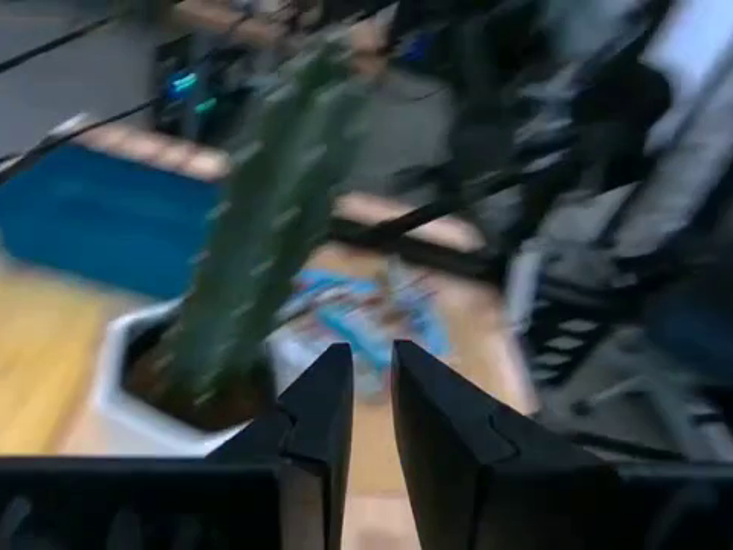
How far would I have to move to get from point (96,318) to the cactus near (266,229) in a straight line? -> 379mm
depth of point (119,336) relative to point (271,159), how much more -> 110mm
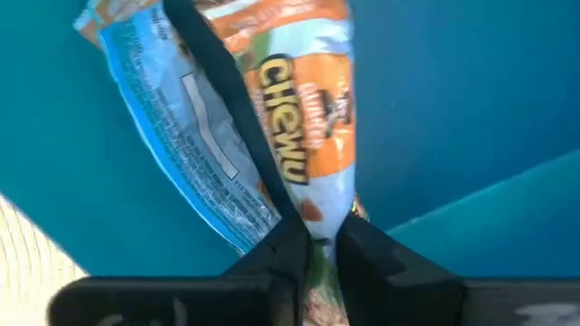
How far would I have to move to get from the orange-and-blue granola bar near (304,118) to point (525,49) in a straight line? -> 122mm
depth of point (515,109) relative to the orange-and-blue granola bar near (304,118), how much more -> 65mm
